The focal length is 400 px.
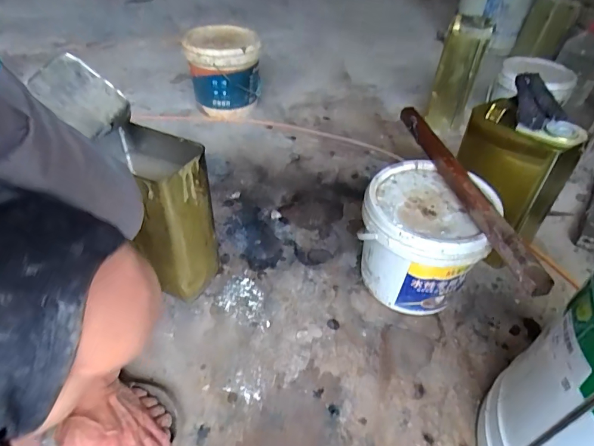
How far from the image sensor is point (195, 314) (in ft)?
2.218

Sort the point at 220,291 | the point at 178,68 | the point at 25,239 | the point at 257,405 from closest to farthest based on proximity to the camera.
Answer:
the point at 25,239 → the point at 257,405 → the point at 220,291 → the point at 178,68

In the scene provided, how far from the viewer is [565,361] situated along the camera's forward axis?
0.372 meters

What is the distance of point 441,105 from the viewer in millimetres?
1106

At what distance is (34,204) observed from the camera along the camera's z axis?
0.228 metres

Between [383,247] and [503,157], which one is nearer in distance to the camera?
[383,247]

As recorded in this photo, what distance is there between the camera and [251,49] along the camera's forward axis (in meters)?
1.052

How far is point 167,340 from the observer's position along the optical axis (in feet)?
2.087

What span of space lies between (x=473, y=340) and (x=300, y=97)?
906mm

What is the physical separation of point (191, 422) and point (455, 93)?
965 mm

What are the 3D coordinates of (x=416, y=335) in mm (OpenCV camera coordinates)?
(194, 183, 652)

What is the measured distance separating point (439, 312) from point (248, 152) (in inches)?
23.37

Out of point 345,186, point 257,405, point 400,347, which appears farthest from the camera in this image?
point 345,186

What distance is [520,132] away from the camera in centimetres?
63.6

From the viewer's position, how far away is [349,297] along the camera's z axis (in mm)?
704

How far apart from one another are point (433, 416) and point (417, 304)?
167 millimetres

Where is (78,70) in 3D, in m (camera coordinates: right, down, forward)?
(-0.293, -0.204, 0.538)

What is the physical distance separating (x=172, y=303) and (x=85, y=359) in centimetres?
46.4

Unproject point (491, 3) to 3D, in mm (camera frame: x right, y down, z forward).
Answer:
(627, -708, 1296)

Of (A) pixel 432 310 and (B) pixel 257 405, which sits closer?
(B) pixel 257 405

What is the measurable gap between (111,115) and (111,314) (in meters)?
0.412

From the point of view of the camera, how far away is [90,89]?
21.63 inches

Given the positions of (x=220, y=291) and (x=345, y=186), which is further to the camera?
(x=345, y=186)
